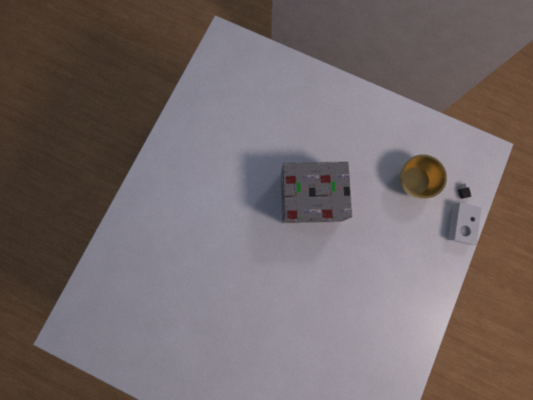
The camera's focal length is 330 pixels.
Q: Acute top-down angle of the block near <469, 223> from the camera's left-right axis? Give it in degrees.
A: 77
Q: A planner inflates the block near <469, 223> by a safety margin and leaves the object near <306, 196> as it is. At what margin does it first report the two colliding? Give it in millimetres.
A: 216
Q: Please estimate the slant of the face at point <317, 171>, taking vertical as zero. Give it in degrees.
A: 90
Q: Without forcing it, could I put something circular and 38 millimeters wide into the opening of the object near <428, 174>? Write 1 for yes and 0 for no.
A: 1
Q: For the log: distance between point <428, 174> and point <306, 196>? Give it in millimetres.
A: 276
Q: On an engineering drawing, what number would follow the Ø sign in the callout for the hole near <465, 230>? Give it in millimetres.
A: 22
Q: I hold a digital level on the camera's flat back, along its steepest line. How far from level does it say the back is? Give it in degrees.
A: 9
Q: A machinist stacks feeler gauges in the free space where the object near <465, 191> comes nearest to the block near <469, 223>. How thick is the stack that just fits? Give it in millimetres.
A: 14
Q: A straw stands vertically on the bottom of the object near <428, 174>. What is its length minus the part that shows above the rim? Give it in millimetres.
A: 37
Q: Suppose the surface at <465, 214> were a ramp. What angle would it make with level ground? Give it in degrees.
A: 0
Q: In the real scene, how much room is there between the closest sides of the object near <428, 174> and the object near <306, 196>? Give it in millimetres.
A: 112
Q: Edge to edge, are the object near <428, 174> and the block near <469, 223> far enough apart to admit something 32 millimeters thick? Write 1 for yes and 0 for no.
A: 1
